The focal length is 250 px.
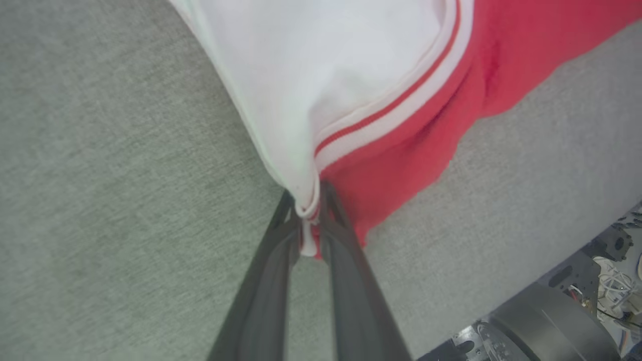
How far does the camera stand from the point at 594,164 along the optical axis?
0.464 feet

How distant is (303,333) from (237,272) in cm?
5.0

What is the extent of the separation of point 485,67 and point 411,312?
0.429 ft

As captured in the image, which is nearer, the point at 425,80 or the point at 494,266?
the point at 425,80

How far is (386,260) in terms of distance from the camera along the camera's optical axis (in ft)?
0.408

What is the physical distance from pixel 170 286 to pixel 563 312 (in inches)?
17.28

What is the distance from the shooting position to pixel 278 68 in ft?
0.303

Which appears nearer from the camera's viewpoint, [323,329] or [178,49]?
[178,49]

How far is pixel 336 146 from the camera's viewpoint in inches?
3.85

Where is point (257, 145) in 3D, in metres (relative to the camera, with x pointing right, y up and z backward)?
(-0.026, 0.011, -0.098)

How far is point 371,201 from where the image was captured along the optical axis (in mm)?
108

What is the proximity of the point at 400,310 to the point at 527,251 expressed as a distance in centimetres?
8.9

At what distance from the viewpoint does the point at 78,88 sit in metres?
0.087

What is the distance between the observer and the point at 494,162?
12.4cm

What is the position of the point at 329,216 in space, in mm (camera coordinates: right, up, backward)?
(3, -15, -84)

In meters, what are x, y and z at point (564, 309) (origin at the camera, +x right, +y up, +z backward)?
(0.312, -0.178, -0.297)

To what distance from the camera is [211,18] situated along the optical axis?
8.9 cm

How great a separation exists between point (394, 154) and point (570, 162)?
11.6 centimetres

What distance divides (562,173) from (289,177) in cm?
15.6

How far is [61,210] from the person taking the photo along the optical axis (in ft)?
0.301
